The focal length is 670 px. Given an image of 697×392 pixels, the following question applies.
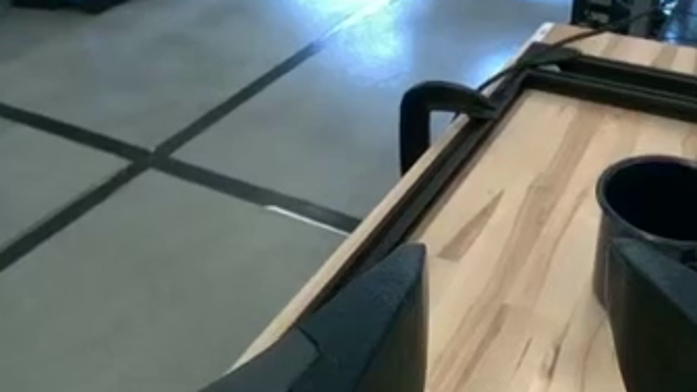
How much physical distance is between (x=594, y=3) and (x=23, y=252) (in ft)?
6.861

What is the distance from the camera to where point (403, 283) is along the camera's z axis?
89 mm

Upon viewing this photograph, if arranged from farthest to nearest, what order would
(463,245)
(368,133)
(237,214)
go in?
(368,133)
(237,214)
(463,245)

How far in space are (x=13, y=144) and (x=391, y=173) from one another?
127.9cm

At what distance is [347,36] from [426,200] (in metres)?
2.421

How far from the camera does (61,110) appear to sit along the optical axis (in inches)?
101.39

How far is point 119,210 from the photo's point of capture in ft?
6.764

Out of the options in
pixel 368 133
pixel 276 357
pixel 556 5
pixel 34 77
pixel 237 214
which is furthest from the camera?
pixel 556 5

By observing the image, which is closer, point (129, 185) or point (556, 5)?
point (129, 185)

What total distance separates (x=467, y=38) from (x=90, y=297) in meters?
1.812

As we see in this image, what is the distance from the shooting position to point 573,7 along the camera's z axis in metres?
2.543

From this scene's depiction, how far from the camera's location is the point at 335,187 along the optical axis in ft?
6.766

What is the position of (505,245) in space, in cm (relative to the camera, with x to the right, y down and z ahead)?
(13.0, 4.1, 54.5)

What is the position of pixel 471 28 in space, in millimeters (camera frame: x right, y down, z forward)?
(552, -749, 2916)

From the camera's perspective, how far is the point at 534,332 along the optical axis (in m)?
0.471

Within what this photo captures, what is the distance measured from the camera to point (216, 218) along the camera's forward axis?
1.993 meters

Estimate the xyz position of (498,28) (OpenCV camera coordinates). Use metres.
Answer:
(0.672, -0.750, 2.901)

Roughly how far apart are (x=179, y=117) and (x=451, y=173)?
6.520ft

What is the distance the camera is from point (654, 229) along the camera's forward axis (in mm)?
476

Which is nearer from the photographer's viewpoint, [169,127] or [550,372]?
[550,372]

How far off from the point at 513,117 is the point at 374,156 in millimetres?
1479

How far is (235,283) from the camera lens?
1.773 meters
